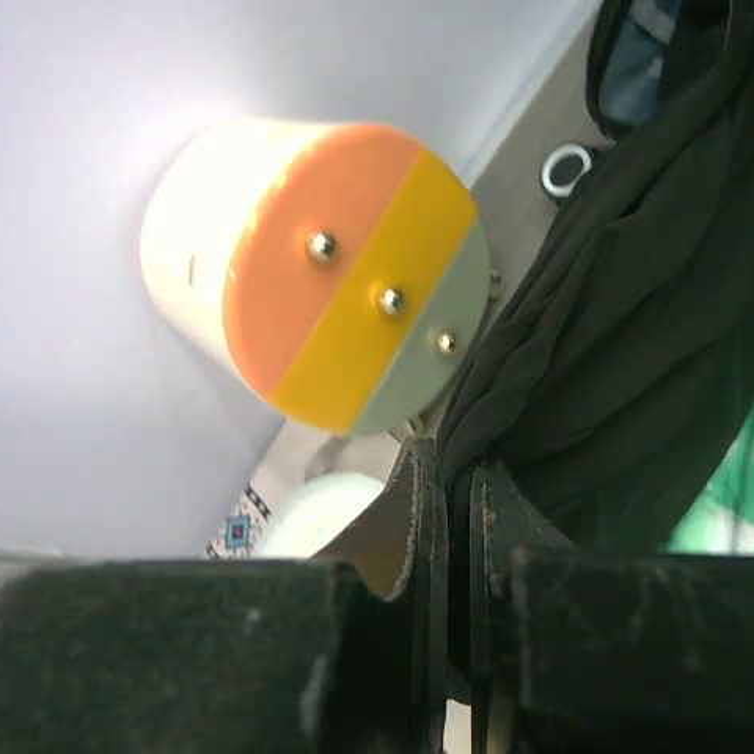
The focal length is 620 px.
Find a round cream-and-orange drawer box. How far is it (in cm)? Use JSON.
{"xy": [316, 252], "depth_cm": 42.5}
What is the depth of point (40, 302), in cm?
50.4
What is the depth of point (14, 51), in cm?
42.3
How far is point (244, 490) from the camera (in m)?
0.72
